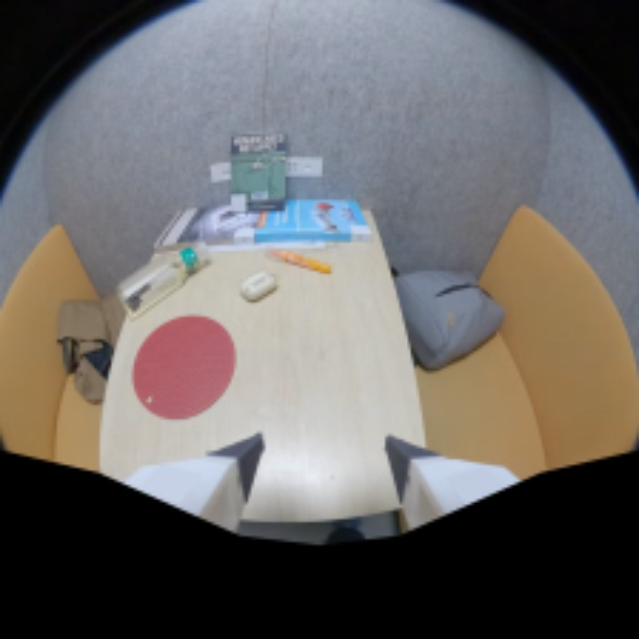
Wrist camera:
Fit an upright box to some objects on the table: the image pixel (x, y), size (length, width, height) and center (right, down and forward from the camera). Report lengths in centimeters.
1. white earbud case: [261, 283], [5.7, 3.7, 2.7], [-10.2, -5.1, 40.4] cm

